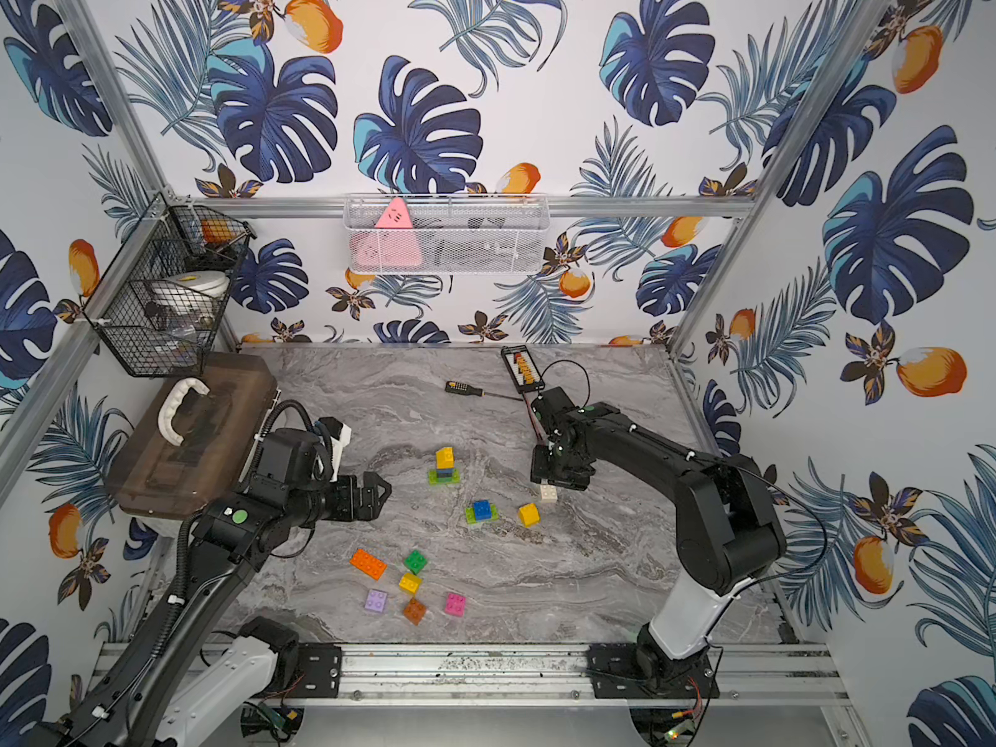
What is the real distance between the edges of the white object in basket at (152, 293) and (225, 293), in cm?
11.7
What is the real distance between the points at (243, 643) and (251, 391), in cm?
43.8
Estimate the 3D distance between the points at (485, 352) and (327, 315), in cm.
42.6
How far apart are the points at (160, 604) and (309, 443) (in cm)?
21.7
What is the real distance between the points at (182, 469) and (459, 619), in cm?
55.1
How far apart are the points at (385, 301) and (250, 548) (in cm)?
79.3
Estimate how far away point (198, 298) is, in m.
0.816
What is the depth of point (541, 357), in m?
1.214
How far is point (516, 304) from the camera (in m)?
1.167
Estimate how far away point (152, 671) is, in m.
0.413
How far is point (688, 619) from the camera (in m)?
0.588
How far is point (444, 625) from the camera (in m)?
0.811
